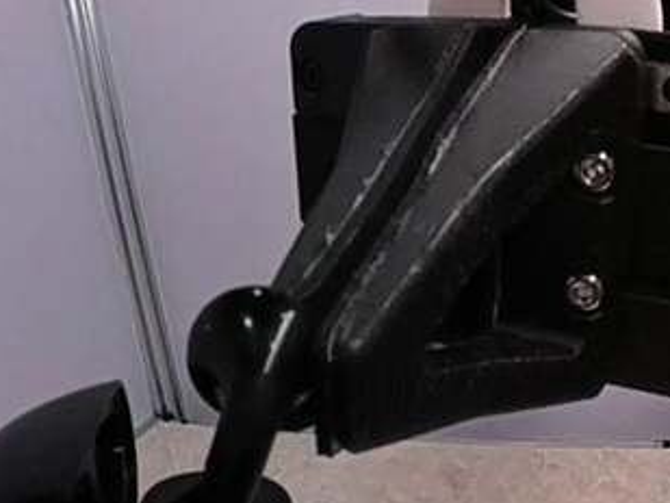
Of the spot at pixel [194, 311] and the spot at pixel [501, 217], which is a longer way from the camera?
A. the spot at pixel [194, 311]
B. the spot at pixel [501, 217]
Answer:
A
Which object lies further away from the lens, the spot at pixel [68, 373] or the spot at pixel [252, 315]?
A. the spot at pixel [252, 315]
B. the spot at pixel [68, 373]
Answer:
B
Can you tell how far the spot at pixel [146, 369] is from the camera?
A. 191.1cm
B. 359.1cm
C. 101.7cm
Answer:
C
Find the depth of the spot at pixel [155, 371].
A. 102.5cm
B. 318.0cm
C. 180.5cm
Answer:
A
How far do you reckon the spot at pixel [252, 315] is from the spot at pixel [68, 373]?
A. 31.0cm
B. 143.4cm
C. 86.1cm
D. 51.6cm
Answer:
C
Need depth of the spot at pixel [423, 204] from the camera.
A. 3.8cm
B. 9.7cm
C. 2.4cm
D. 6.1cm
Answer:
B
